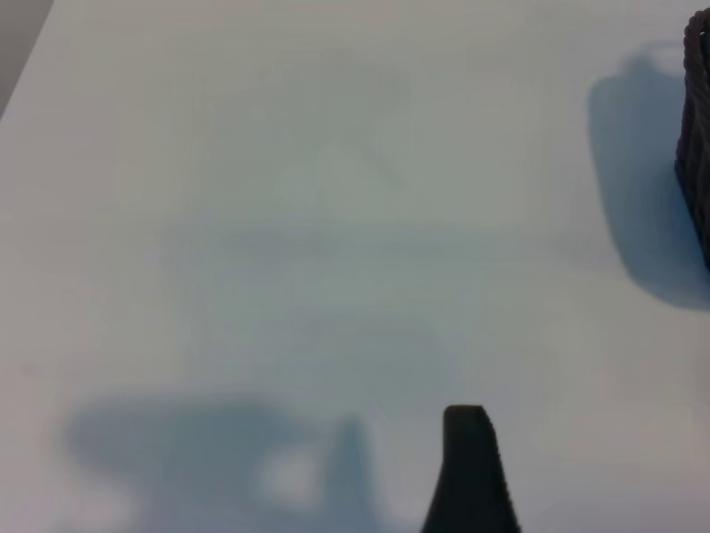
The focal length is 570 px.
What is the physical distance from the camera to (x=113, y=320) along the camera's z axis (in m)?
0.320

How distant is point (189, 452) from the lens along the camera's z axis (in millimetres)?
284

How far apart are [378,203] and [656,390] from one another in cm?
18.8

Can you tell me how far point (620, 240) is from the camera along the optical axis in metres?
0.356

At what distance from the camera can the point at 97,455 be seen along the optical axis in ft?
0.938

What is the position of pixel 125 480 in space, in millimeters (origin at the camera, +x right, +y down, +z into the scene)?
(-115, 111, 281)

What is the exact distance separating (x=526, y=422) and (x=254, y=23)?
0.352 metres

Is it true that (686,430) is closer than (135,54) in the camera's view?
Yes

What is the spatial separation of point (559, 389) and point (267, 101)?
0.270m

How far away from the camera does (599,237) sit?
0.357 m

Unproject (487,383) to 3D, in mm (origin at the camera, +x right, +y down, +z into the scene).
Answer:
(67, 70, 306)

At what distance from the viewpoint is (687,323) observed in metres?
0.328

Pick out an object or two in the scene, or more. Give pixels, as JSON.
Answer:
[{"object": "basket", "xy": [698, 146]}]

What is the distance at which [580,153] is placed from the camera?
39.2 cm

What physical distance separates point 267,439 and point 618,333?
0.200m

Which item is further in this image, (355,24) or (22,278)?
(355,24)

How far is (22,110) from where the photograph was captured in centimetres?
39.9

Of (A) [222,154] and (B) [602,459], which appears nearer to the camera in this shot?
(B) [602,459]
